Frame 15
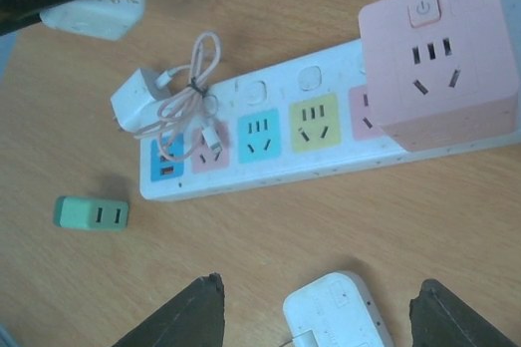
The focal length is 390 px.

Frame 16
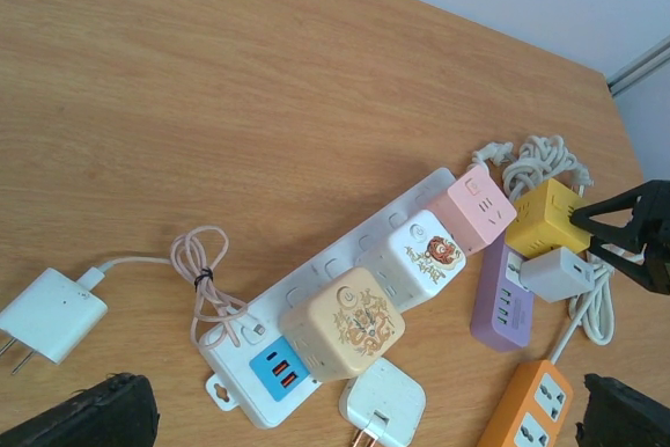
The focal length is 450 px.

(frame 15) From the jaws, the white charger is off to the right as seen in the photo.
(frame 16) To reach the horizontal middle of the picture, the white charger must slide right.
